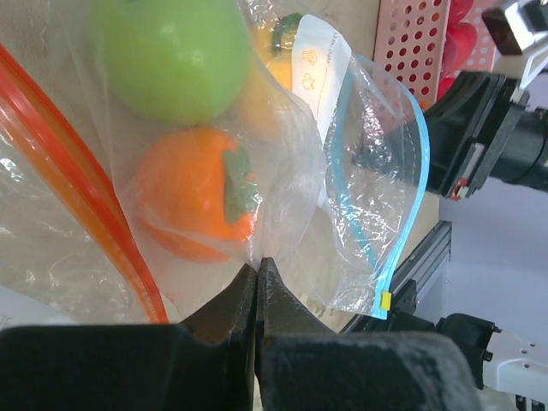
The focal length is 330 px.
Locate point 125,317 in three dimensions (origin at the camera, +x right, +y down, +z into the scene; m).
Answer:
(-0.103, 0.073, 0.222)

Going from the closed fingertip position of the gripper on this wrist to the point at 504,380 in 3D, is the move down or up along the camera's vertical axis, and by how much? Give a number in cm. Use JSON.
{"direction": "down", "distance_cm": 18.6}

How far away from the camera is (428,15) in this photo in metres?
0.34

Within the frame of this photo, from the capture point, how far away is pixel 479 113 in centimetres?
25.5

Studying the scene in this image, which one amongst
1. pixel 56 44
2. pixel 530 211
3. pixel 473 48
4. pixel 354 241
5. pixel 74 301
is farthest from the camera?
pixel 530 211

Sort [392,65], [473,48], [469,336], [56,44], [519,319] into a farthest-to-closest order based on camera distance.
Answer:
[519,319], [473,48], [469,336], [392,65], [56,44]

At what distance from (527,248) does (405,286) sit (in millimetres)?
269

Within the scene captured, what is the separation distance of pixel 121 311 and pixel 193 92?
150 mm

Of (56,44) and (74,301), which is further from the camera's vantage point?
(74,301)

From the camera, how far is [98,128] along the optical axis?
190 millimetres

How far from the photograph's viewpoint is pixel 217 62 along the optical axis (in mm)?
165

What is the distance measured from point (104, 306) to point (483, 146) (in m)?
0.30

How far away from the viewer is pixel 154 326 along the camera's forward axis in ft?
0.11

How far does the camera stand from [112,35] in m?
0.16

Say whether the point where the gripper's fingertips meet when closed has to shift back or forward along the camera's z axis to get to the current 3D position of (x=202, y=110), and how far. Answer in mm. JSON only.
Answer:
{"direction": "forward", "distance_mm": 25}

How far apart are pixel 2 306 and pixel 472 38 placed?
56.9 cm

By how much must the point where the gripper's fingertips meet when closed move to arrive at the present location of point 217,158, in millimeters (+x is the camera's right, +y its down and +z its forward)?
(-23, -51, 25)

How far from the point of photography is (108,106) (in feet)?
0.60

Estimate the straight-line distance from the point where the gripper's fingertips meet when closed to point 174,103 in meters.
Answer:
0.09

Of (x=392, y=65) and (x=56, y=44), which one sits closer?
(x=56, y=44)

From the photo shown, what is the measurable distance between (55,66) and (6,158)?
5.4 centimetres

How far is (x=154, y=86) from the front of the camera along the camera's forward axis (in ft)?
0.54

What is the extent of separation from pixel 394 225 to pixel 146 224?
0.551 ft

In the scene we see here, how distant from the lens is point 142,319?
0.23 m

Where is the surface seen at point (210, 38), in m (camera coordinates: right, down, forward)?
(-0.033, -0.082, 0.160)

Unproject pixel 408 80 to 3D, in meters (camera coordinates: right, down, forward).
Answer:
(0.143, -0.139, 0.361)

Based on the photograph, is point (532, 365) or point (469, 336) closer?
point (532, 365)
